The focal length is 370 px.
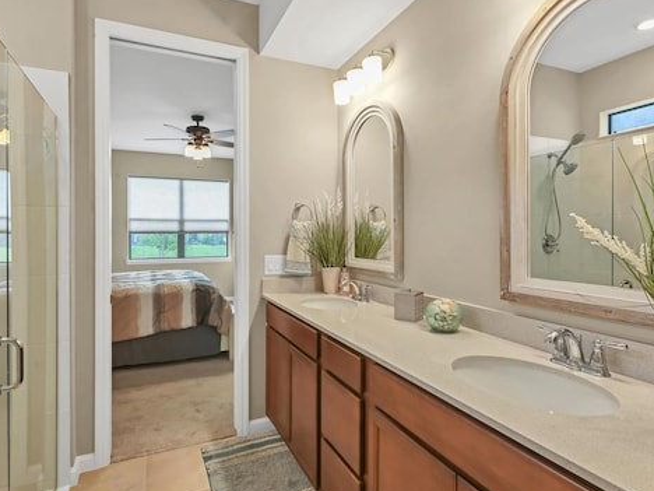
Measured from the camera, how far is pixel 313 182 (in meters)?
2.55

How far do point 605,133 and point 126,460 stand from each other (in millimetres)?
2624

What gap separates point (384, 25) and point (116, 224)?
508cm

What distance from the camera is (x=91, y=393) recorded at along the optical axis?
1927mm

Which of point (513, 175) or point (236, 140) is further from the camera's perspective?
point (236, 140)

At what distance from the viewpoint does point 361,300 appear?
2.23 m

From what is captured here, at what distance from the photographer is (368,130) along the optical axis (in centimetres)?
230

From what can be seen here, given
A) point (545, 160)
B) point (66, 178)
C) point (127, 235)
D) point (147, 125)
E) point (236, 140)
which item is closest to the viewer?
point (545, 160)

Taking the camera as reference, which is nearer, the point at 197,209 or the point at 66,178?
the point at 66,178

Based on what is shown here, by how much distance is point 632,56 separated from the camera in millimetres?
1176

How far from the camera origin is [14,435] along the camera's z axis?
4.62ft

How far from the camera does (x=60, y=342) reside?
1.73 meters

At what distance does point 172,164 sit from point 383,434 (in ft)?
19.3

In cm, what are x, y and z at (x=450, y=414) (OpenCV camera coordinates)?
(31, 43, 96)

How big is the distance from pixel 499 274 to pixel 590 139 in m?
0.54

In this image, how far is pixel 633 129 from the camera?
3.80 ft

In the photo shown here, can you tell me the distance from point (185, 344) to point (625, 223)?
134 inches

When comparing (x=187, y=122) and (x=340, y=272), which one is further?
(x=187, y=122)

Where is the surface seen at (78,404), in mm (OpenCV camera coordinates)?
(-1346, 861, 1899)

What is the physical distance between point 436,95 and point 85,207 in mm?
1867

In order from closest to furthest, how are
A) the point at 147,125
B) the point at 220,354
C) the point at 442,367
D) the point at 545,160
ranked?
the point at 442,367 < the point at 545,160 < the point at 220,354 < the point at 147,125

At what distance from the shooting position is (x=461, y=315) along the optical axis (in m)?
1.59

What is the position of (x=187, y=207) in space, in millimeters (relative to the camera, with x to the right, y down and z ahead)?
(-2411, -647, 6207)
